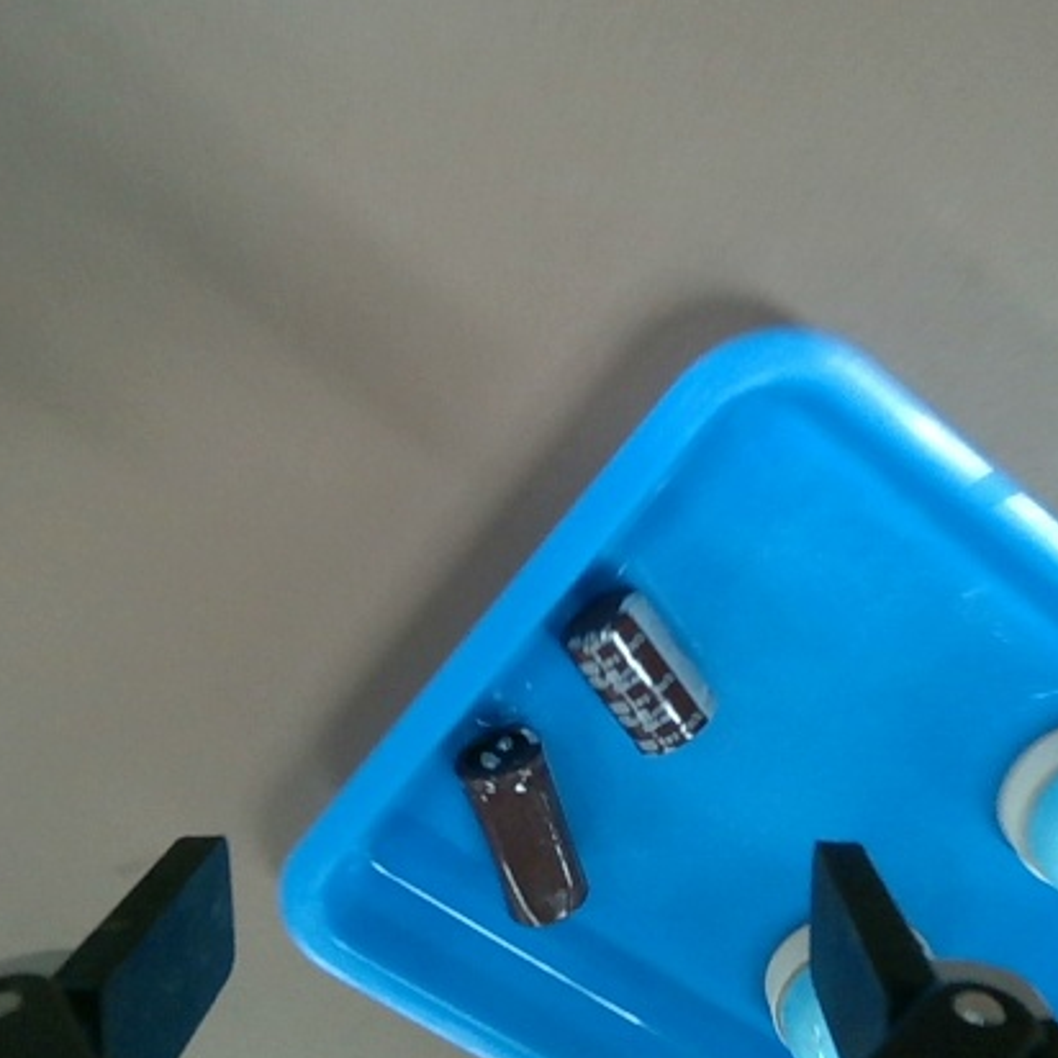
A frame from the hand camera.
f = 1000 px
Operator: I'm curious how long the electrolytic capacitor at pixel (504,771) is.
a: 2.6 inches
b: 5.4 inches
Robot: a
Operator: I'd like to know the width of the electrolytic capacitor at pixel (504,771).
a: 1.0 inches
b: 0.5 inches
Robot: a
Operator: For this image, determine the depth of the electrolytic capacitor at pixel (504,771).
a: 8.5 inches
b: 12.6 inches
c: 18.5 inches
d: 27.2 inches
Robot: b
